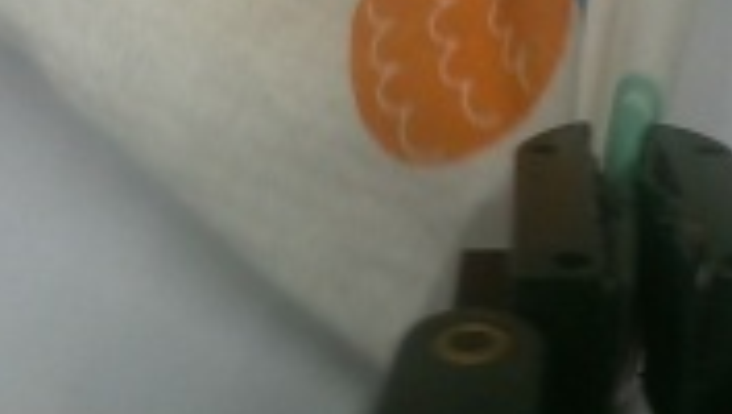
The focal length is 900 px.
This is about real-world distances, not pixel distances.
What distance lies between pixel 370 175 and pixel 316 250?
0.037 feet

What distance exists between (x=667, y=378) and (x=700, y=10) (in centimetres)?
7.3

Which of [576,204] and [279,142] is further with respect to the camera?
[279,142]

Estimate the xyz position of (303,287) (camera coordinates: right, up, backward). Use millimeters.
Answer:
(-7, -10, -111)

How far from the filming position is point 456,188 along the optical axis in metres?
0.111

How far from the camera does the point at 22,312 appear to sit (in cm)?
13.7

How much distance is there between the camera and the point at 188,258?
13.0 centimetres

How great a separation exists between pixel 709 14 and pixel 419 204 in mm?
56

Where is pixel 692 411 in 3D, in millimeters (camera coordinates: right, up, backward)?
(27, -17, -72)

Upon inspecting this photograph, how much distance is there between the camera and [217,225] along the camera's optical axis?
0.116 metres

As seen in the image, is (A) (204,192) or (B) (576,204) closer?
(B) (576,204)

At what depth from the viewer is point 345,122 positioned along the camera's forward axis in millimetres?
116

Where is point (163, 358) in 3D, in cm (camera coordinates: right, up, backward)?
(-2.7, -2.0, -13.0)

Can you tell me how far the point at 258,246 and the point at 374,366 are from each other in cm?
2.0

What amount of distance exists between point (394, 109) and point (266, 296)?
0.092 ft

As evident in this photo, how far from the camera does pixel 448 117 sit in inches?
4.43

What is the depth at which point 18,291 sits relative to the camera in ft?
0.451

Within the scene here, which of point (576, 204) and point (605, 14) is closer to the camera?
point (576, 204)

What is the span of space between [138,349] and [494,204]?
0.055 metres

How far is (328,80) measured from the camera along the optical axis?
0.117 meters

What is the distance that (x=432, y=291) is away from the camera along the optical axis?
10.9 cm
